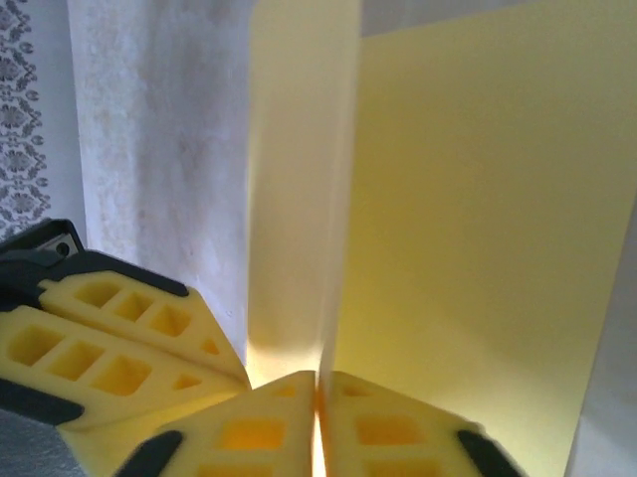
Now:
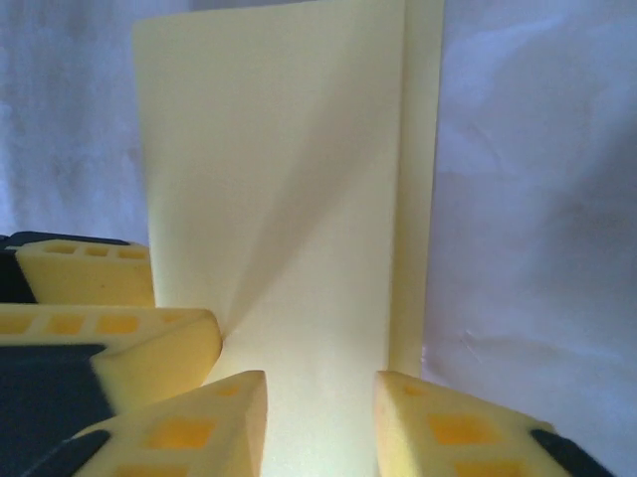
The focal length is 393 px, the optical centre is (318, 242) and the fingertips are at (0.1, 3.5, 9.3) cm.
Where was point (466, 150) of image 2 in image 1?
out of view
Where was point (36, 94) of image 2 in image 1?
[171, 74]
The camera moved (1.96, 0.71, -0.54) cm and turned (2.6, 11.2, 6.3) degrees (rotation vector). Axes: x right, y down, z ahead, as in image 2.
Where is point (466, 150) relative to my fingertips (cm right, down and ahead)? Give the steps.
In image 1: out of view, so can't triangulate
Depth by eye ≈ 8.6 cm
Right of the camera = (x - centre x) × depth / focal length = (466 - 318) × 8.6 / 393 = 3.2 cm
Down from the camera = (y - centre y) × depth / focal length = (150 - 242) × 8.6 / 393 = -2.0 cm
Offset = (right, down, depth) - fingertips = (3.2, -2.0, 8.6) - (0.1, 3.5, 9.3) = (3.1, -5.5, -0.7) cm
Would the fingertips close on that exact spot? no
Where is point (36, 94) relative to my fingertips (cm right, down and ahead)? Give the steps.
In image 1: (171, 74)
Lens distortion: small, but the shift is too small to rely on once the turn is undone
Depth by eye ≈ 23.4 cm
Right of the camera ≈ -17.1 cm
Down from the camera ≈ -9.0 cm
Offset = (right, down, depth) - fingertips = (-17.1, -9.0, 23.4) - (0.1, 3.5, 9.3) = (-17.2, -12.5, 14.1) cm
Would the fingertips close on that exact spot? no
